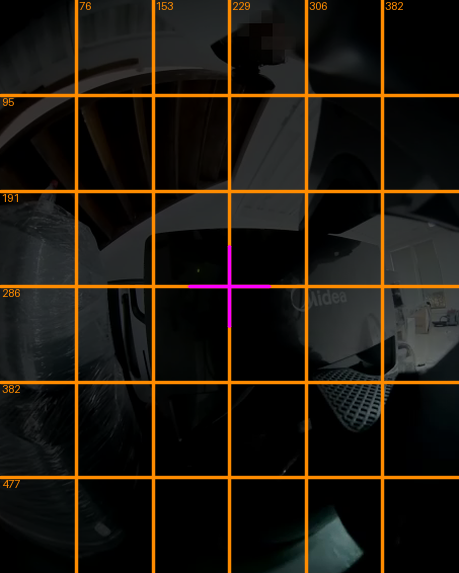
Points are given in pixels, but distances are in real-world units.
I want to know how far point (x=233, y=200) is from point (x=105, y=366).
About 2.33 meters
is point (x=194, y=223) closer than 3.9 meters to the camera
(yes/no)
Yes
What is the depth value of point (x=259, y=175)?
About 1.65 meters
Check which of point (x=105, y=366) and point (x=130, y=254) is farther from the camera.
Point (x=130, y=254)
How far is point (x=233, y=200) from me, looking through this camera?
About 2.09 meters
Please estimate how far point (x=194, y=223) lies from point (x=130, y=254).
About 0.77 meters
